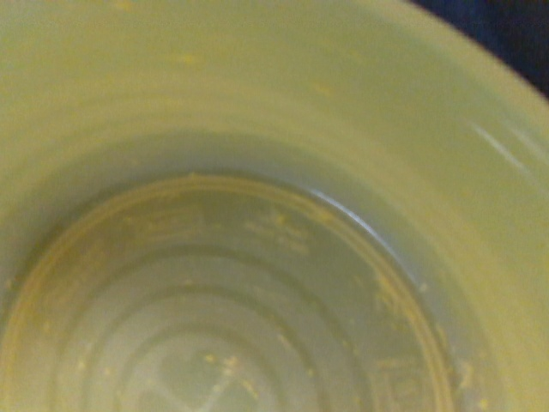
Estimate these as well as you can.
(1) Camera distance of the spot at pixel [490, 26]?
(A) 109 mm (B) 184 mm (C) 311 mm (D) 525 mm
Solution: (A)
